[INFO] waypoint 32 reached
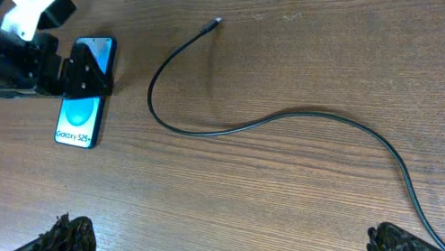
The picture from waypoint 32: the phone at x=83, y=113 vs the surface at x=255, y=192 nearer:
the surface at x=255, y=192
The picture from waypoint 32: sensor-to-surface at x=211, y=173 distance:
0.336 m
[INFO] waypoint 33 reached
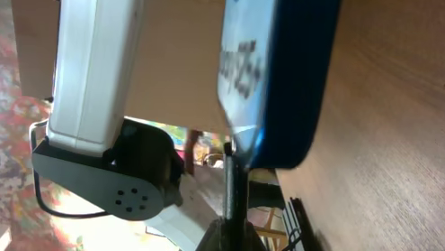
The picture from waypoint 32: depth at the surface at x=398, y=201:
0.259 m
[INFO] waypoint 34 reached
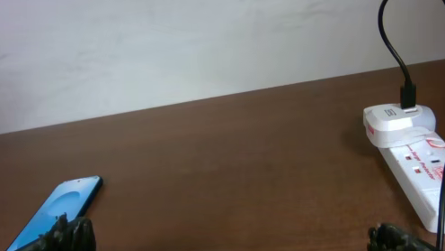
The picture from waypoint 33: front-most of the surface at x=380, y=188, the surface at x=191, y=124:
the surface at x=380, y=188
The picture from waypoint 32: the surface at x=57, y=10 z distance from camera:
0.356 m
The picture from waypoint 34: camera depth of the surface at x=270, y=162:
0.399 m
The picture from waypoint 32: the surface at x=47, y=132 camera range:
0.450 m
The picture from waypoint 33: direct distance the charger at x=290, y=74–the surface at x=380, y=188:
0.405 m
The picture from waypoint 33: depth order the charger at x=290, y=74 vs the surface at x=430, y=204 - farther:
the surface at x=430, y=204
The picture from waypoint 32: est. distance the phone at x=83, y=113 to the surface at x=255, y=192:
0.268 m
